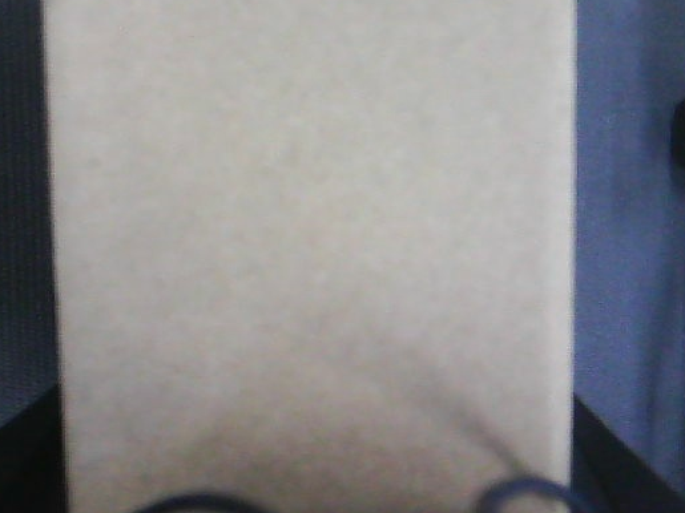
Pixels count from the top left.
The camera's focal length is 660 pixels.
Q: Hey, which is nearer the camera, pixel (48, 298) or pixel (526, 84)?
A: pixel (526, 84)
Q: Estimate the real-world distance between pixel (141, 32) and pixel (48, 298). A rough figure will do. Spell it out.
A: twelve centimetres
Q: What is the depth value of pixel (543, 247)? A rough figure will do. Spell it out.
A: seven centimetres
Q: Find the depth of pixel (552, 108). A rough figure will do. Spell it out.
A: seven centimetres
